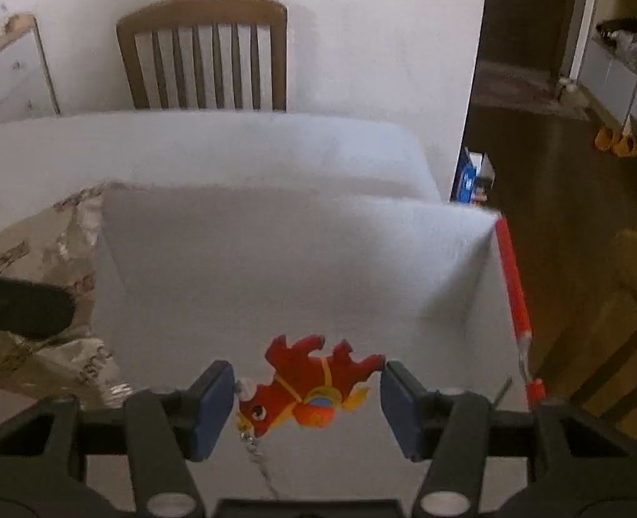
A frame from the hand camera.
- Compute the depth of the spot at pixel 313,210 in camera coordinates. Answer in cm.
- 29.4 cm
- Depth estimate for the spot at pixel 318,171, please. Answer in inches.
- 19.6 in
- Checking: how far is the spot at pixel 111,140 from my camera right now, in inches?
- 21.9 in
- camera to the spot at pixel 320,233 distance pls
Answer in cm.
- 30.6 cm
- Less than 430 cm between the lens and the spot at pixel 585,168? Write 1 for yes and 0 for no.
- 1
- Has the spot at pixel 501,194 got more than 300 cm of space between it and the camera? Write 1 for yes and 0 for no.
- 0
